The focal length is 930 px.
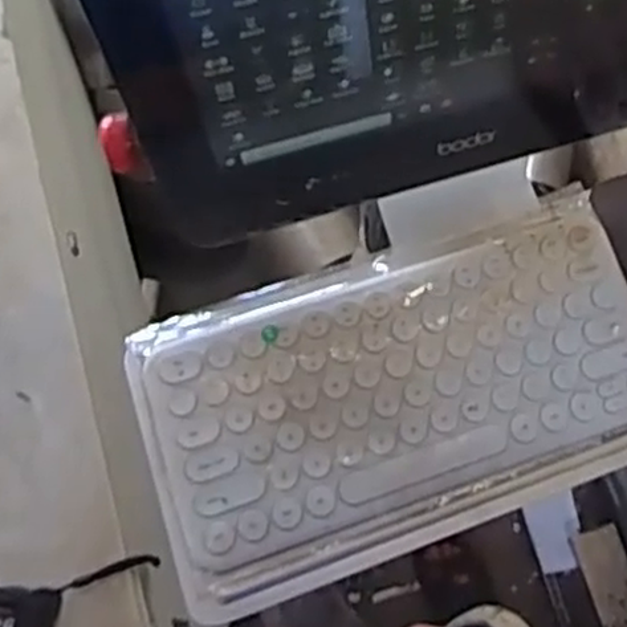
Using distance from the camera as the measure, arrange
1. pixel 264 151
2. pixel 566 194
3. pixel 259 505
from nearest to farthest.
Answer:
pixel 264 151 < pixel 259 505 < pixel 566 194

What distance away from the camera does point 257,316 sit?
1.825 feet

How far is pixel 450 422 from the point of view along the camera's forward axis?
1.752ft

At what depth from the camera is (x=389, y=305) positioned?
21.83 inches

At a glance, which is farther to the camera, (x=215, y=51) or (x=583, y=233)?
(x=583, y=233)

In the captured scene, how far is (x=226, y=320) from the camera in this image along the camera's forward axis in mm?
558

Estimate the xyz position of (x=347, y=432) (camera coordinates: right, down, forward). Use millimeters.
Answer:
(21, 67, 536)

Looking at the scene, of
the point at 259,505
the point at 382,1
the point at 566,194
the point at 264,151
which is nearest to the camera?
the point at 382,1

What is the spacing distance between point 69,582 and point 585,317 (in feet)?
1.701

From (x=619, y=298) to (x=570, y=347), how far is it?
44 millimetres

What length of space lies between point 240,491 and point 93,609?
37.1 cm

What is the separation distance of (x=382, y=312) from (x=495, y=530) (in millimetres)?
1147

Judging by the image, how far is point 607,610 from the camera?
153.1 centimetres

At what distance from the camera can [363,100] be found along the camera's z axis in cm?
46.0

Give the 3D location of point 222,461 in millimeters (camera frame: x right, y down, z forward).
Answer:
(-48, 80, 533)

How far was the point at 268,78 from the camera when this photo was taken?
1.417 ft

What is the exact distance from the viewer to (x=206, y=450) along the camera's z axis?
0.536 meters

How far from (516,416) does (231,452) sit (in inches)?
6.36

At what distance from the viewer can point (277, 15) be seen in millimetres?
399

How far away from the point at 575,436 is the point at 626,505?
1.112m

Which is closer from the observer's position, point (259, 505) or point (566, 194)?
point (259, 505)

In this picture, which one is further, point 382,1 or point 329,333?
point 329,333

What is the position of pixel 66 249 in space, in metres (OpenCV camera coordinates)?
(-0.254, -0.069, 1.019)
